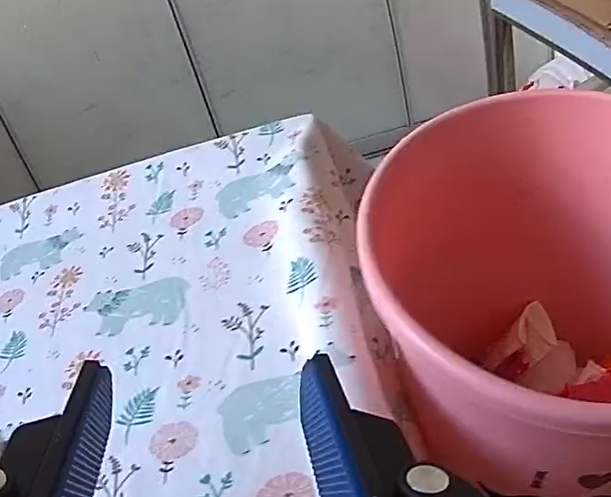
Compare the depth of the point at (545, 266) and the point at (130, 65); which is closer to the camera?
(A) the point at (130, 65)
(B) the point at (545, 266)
(B)
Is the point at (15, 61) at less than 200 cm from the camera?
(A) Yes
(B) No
(A)
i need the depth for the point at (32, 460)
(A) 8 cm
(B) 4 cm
(A)
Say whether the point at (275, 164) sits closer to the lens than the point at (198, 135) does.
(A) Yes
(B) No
(A)
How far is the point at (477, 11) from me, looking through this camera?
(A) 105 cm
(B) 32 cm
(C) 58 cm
(A)
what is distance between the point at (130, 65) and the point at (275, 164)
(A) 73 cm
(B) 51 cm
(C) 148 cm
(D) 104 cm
(A)
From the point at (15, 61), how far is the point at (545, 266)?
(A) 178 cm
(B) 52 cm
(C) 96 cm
(C)
